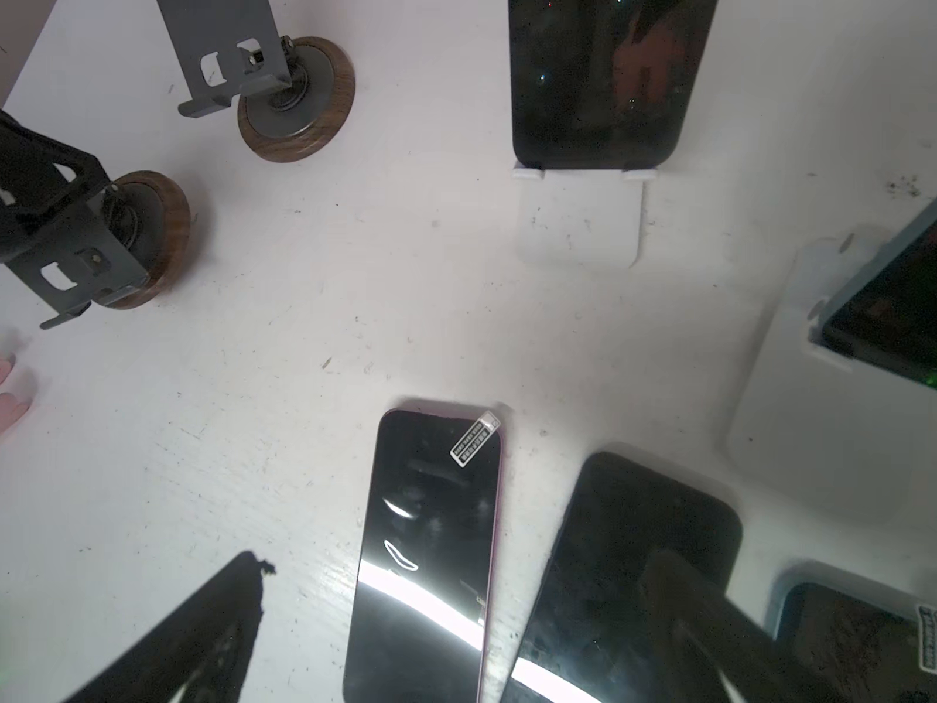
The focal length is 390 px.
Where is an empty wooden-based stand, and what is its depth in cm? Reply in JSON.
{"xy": [154, 236], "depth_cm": 25.8}
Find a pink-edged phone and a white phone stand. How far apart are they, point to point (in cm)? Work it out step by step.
Pink-edged phone: at (427, 547), depth: about 20.8 cm
White phone stand: at (579, 212), depth: about 22.1 cm
Gap across the image: about 18.9 cm
Depth gap = 22.1 - 20.8 = 1.3 cm
Straight-line distance = sqrt(gap across the image^2 + depth gap^2) = sqrt(18.9^2 + 1.3^2) = 18.9 cm
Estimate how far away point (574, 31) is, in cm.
14.9
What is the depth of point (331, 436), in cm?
23.9
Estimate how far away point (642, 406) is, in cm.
20.2
